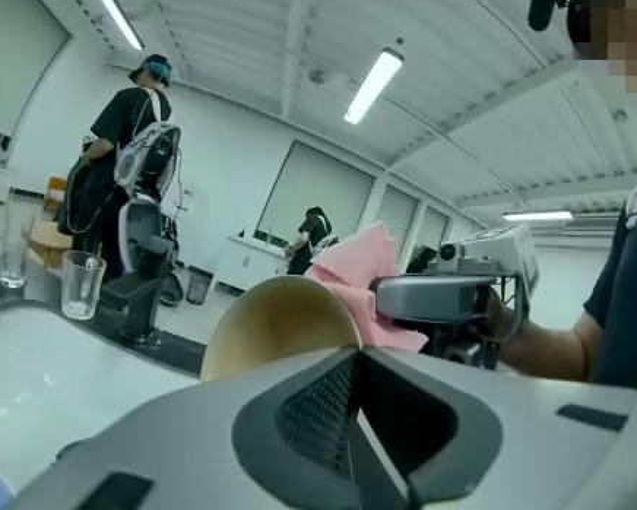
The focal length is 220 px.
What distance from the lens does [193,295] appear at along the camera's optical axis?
7.609ft

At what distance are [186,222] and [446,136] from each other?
3889 mm

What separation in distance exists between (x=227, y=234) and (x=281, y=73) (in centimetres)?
249.8

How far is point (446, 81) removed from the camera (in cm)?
154.0

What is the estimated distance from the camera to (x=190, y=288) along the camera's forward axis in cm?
230.9

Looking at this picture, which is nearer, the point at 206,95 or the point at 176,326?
the point at 176,326

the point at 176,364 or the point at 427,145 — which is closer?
the point at 176,364

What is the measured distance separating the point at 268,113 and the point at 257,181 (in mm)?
1145

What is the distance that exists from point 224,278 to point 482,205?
14.391 ft

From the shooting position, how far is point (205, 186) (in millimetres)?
3307

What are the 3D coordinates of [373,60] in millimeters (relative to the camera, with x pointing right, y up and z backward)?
(493, 1959, -1695)

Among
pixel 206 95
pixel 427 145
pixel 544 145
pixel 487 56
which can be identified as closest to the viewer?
pixel 487 56

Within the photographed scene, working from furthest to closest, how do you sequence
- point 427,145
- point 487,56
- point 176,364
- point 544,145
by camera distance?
point 427,145 > point 544,145 > point 487,56 > point 176,364

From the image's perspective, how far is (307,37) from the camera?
5.462 feet

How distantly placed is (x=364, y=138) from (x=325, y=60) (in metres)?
1.526

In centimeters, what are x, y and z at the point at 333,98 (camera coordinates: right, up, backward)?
(15.5, 210.8, -255.9)

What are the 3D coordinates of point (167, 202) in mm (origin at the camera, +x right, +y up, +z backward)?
(-2345, 766, -3065)

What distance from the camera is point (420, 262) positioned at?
163.72 inches

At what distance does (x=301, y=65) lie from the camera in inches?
83.12

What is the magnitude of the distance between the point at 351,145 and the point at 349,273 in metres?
3.795

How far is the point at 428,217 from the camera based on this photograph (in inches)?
161.97

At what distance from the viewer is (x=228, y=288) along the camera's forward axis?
322.2cm
